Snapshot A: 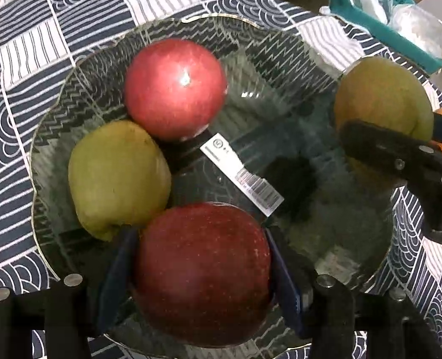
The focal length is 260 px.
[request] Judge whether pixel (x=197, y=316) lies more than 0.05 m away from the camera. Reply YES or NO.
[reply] YES
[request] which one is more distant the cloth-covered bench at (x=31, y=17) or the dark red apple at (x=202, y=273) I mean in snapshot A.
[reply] the cloth-covered bench
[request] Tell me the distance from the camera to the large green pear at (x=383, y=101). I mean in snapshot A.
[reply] about 0.10 m
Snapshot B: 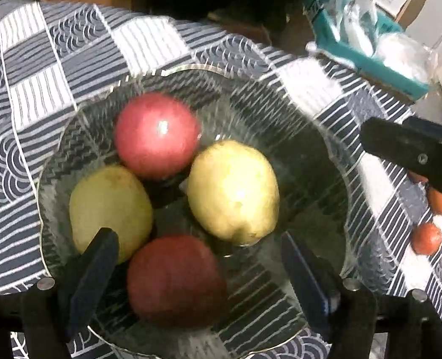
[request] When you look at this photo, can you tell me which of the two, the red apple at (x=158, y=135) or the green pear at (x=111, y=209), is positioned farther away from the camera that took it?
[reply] the red apple
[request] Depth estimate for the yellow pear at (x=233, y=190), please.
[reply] about 0.17 m
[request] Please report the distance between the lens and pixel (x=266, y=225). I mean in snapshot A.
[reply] about 0.19 m
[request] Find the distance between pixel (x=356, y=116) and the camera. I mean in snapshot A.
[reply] about 0.11 m
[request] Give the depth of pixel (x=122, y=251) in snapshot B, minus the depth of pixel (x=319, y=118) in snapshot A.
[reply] -0.06 m
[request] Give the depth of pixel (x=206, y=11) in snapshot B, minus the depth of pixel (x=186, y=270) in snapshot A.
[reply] 0.58 m
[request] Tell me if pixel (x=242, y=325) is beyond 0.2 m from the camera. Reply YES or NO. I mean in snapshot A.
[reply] NO
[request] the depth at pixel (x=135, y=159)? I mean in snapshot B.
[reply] about 0.18 m
